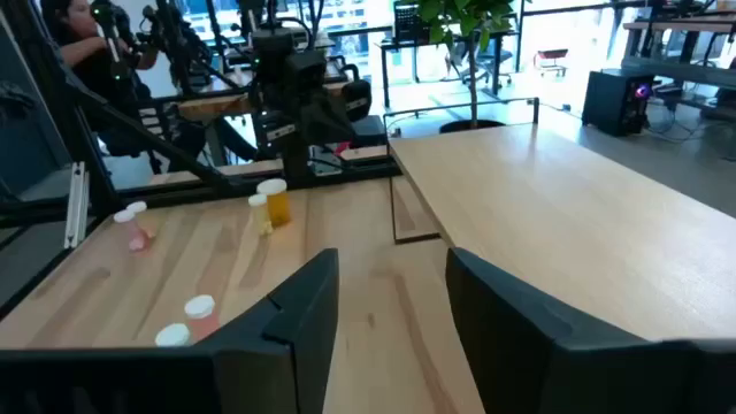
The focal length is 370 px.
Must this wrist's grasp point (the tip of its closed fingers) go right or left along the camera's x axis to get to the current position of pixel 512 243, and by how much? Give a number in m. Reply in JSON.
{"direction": "right", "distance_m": 0.088}

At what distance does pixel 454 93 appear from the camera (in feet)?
13.959

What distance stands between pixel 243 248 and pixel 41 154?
3.712m

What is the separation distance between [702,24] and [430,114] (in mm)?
2211

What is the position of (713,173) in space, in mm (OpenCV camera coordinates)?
(2221, -196, 2368)

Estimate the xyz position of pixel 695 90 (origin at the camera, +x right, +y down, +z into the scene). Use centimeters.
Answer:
(281.5, -97.1, 316.8)

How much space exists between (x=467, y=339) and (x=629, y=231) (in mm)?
220

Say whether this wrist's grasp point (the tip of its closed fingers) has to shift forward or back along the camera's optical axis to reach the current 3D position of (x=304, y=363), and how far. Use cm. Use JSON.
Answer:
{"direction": "back", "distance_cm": 4.2}

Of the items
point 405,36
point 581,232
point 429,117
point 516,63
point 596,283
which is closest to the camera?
point 596,283

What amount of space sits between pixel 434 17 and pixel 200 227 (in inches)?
19.10

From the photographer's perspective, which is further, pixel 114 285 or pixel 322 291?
pixel 114 285

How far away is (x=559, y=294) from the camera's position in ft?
0.668

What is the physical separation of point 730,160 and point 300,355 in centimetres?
347.3

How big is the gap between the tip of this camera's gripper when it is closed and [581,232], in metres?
0.199

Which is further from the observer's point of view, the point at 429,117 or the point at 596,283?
the point at 429,117

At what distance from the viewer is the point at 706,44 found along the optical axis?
3094 millimetres

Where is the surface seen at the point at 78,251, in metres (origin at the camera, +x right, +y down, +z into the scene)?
(-0.454, 0.075, 0.585)

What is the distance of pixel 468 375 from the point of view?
0.328 meters

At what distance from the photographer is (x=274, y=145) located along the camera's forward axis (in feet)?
1.707

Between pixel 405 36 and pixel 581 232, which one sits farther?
pixel 405 36

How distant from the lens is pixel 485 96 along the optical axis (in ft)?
13.887

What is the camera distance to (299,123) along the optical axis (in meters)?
0.522

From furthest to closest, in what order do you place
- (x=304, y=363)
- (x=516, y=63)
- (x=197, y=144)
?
1. (x=516, y=63)
2. (x=197, y=144)
3. (x=304, y=363)

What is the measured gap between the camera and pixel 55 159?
130.43 inches

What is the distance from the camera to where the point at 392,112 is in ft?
12.420

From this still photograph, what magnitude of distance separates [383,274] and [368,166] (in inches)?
12.99

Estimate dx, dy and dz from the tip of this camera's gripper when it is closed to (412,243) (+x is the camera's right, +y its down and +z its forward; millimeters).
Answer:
(53, 36, 411)
